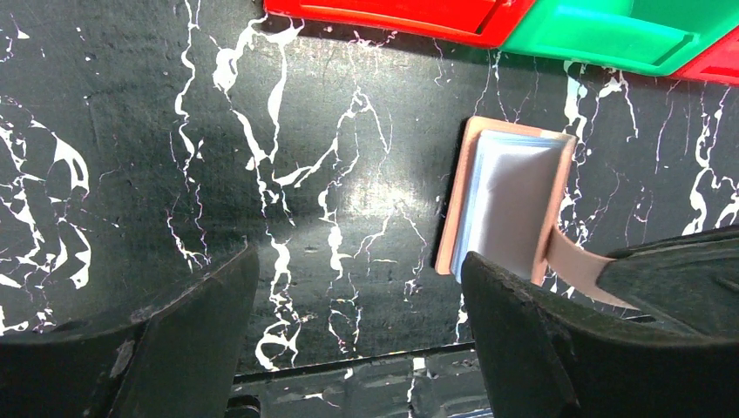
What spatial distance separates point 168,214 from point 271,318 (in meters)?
0.087

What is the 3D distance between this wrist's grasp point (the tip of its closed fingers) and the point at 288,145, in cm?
9.0

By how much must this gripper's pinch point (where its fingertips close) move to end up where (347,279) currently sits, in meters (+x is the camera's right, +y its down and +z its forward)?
(-0.008, 0.025, 0.092)

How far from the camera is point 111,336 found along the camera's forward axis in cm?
6.5

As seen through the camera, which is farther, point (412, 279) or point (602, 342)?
point (412, 279)

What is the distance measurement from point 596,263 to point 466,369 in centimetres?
17.2

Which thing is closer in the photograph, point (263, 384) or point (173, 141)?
point (173, 141)

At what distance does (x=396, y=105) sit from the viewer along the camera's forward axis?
220 mm

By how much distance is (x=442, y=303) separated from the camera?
0.268 m

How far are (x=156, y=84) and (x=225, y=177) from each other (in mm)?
55

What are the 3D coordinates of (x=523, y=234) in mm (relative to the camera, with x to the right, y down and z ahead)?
(115, 16, 270)

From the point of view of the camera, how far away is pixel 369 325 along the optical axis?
0.256 m

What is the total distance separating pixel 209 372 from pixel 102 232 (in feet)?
0.444

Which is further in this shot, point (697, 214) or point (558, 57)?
point (697, 214)

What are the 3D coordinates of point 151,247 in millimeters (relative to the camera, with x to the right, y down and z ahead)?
(-115, 19, 204)

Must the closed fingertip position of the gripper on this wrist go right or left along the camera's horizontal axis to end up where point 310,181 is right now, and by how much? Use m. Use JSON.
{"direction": "left", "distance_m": 0.028}

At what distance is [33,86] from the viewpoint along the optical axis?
0.171m

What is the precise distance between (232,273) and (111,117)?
0.398 ft

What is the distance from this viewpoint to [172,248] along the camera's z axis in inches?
8.17

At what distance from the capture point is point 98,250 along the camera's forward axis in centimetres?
19.7

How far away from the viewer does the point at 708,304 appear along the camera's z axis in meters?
0.134

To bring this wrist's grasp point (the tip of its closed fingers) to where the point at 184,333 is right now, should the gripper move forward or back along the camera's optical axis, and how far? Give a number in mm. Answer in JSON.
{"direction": "back", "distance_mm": 60}

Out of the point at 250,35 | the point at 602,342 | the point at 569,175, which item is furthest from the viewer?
the point at 569,175

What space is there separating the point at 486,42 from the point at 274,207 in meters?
0.144

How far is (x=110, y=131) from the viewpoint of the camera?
18.4 centimetres

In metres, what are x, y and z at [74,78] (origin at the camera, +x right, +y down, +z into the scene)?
(-0.135, -0.063, 0.174)

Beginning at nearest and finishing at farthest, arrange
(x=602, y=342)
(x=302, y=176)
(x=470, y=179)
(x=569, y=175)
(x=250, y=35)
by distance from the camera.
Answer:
(x=602, y=342), (x=250, y=35), (x=302, y=176), (x=470, y=179), (x=569, y=175)
